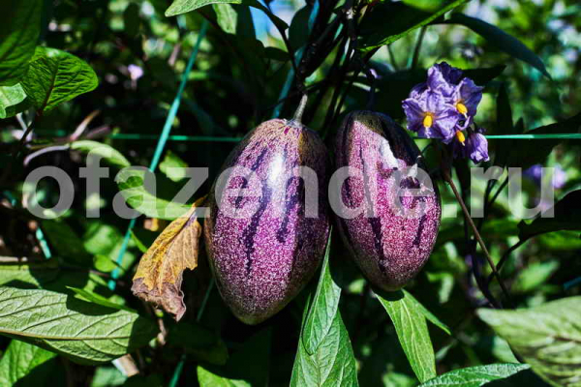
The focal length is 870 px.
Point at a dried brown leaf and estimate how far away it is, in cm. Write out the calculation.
Position in the image: (169, 264)
Endpoints: (153, 303), (202, 197)
Apparent size = √((202 - 153)² + (303 - 197)²) = 117 px
Real size ≈ 5.9 cm
Distance from the camera = focal length · real size / apparent size = 870 · 5.9 / 117 = 43.9 cm
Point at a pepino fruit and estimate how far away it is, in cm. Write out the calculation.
Position in the image: (268, 219)
Endpoints: (247, 321), (303, 99)
Apparent size = √((303 - 247)² + (321 - 99)²) = 229 px
Real size ≈ 11.2 cm
Distance from the camera = focal length · real size / apparent size = 870 · 11.2 / 229 = 42.6 cm
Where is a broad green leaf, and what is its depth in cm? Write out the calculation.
Position in the image: (321, 308)
Endpoints: (311, 354), (330, 232)
Apparent size = √((330 - 311)² + (354 - 232)²) = 123 px
Real size ≈ 6.0 cm
Distance from the camera = focal length · real size / apparent size = 870 · 6.0 / 123 = 42.4 cm
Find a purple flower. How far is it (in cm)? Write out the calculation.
Position in the image: (431, 114)
Endpoints: (409, 98), (453, 133)
Apparent size = √((453 - 409)² + (133 - 98)²) = 56 px
Real size ≈ 2.7 cm
Distance from the camera = focal length · real size / apparent size = 870 · 2.7 / 56 = 41.9 cm
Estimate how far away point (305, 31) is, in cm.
51.3
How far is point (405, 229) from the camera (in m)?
0.418
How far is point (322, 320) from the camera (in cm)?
42.0
